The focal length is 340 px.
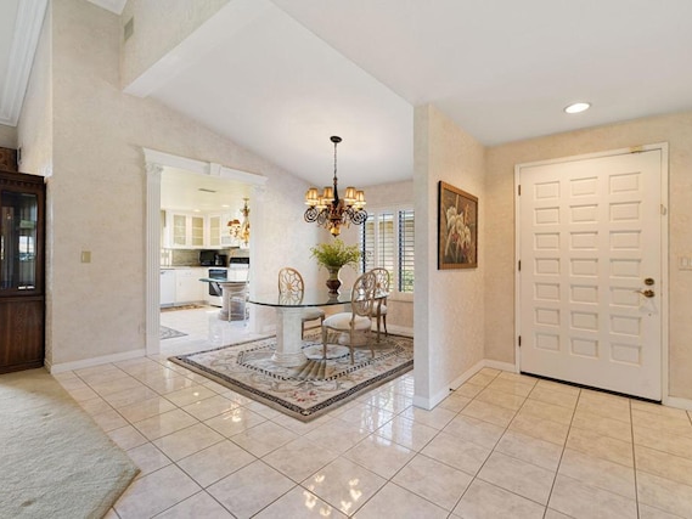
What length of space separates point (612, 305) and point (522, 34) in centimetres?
249

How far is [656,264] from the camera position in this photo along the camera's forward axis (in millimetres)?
2985

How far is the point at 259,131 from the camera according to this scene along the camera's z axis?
15.0ft

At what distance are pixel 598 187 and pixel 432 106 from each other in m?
1.75

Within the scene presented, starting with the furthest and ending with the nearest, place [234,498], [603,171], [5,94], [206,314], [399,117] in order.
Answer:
[206,314] → [5,94] → [399,117] → [603,171] → [234,498]

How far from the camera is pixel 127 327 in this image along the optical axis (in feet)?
13.0

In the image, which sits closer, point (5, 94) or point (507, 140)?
point (507, 140)

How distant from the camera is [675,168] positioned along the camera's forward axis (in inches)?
115

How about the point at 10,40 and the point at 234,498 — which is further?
the point at 10,40

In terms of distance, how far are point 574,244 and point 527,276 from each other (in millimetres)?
513

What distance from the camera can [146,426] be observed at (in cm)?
243

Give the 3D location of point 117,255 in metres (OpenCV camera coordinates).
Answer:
(-2.62, -0.04, 3.86)

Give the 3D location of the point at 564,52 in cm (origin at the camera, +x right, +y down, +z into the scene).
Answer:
(134, -127, 215)

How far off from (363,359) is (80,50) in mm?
4548

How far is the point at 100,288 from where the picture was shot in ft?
12.2

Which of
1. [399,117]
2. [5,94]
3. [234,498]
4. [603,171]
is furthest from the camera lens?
[5,94]

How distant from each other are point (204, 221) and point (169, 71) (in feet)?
20.3

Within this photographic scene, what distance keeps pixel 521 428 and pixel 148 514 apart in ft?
7.78

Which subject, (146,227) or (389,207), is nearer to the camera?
(146,227)

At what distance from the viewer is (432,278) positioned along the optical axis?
2.87 meters

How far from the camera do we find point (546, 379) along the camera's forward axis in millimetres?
3483

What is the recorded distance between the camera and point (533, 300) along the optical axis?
3.56 m

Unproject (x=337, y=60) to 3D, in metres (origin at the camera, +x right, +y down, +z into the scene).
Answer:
(-0.08, -1.77, 3.04)
